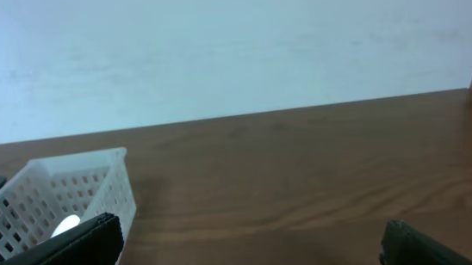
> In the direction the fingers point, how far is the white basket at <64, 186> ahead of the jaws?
It's 217 millimeters.
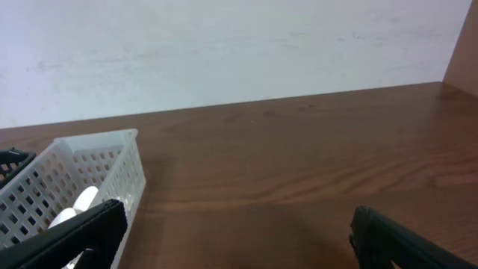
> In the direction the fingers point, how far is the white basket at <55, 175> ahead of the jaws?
It's 198 millimeters.
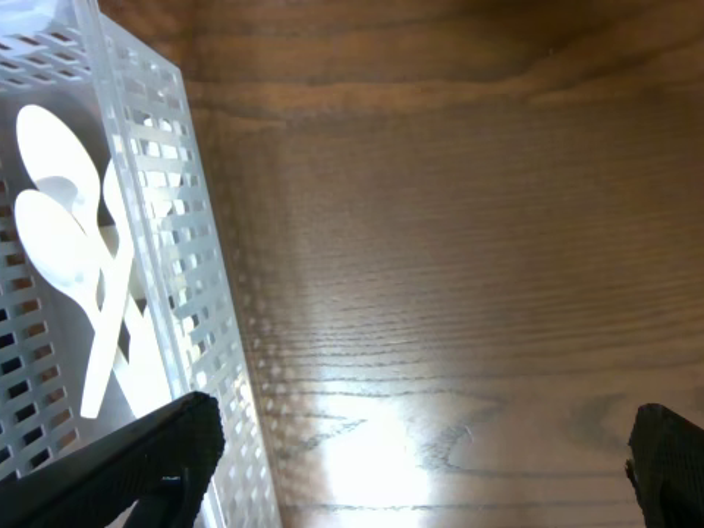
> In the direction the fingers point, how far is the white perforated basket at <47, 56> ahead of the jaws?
It's 167 millimeters.
